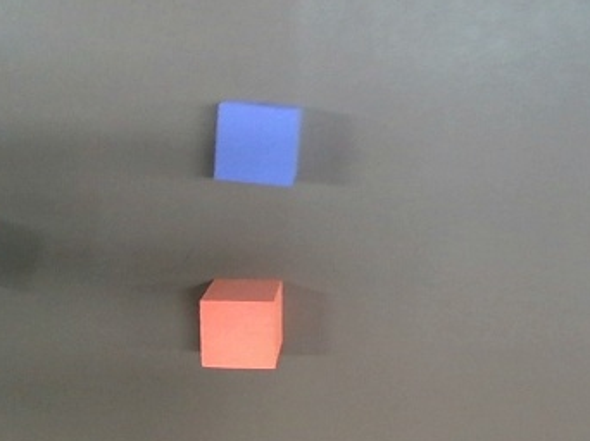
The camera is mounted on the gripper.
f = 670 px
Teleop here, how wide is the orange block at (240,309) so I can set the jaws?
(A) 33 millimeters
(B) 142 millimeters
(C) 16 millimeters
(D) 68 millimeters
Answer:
D
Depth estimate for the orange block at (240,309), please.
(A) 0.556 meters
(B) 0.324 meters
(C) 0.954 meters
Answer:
A
